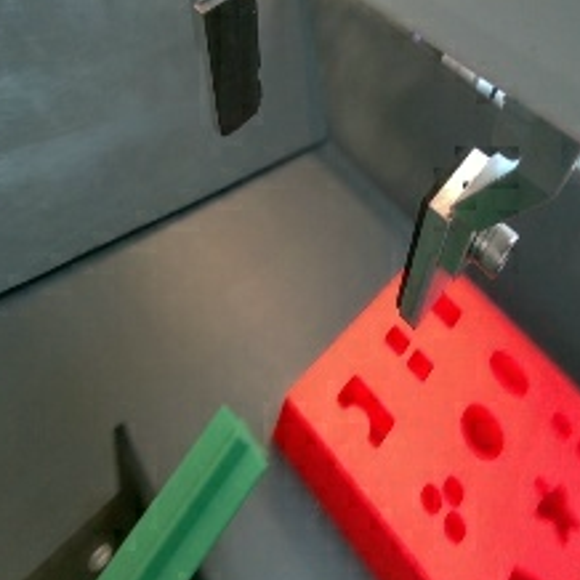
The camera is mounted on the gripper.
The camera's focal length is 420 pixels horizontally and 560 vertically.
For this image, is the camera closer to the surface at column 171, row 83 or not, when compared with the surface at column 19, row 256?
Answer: No
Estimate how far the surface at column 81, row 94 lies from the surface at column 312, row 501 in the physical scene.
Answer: About 34.0 centimetres apart.
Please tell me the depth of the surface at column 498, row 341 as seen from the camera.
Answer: That's 39.9 centimetres.
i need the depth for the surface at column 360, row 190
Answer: 56.0 centimetres.
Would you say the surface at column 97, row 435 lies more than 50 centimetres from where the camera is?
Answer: No
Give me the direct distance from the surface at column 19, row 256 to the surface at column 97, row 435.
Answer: Looks like 13.8 centimetres.
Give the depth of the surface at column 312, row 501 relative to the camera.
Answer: The camera is 32.7 centimetres from the surface at column 312, row 501.
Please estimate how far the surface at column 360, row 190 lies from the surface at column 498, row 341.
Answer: 23.9 centimetres or so.
